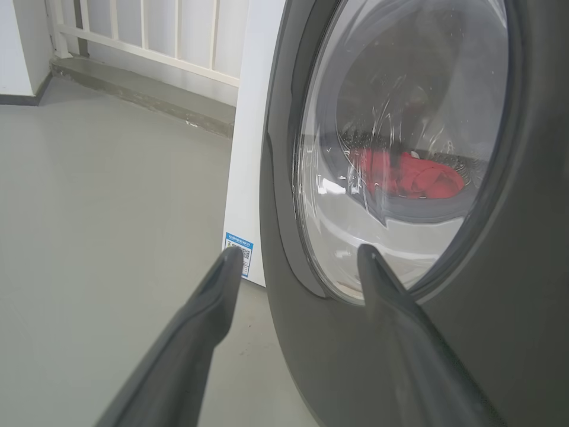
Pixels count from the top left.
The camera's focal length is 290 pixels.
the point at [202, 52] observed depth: 1.101 m
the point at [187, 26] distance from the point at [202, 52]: 0.092 m
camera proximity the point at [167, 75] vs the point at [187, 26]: The point at [187, 26]
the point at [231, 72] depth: 1.110 m
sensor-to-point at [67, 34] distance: 1.185 m
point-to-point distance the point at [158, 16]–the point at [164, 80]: 0.237 m
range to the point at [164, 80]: 1.243 m
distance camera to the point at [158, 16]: 1.070 m
